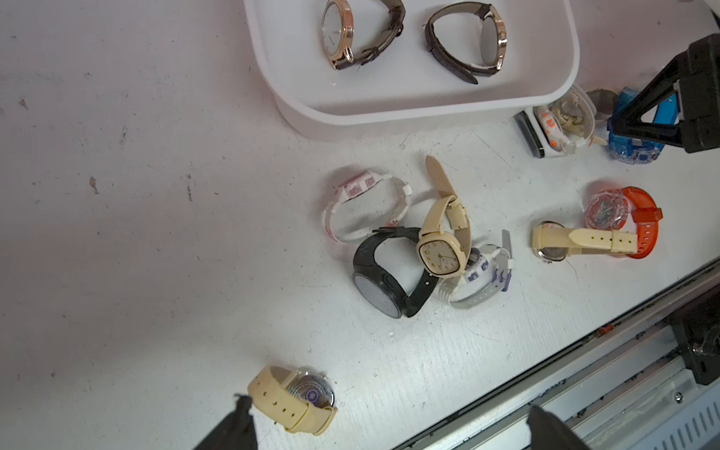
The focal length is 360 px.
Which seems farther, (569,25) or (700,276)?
(700,276)

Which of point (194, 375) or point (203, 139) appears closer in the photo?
point (194, 375)

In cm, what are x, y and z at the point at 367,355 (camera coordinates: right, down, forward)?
(0.7, 9.2, 26.8)

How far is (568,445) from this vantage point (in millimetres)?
74

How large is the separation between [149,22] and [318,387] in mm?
270

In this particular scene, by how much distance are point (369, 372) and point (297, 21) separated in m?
0.26

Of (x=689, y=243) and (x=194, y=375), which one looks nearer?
(x=194, y=375)

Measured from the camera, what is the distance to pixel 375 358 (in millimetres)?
269

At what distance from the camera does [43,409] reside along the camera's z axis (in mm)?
225

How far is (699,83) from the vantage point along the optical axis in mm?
228

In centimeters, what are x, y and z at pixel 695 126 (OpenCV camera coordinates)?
(23.6, -6.5, 23.4)

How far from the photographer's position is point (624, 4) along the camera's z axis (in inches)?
14.78

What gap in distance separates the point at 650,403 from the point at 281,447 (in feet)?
1.07

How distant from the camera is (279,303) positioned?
260 millimetres

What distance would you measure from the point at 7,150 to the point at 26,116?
2.3 centimetres

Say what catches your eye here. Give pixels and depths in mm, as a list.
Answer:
- cream watch (294,406): 190 mm

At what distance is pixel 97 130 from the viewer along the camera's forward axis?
25.2cm

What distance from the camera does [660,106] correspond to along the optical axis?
29.1 cm
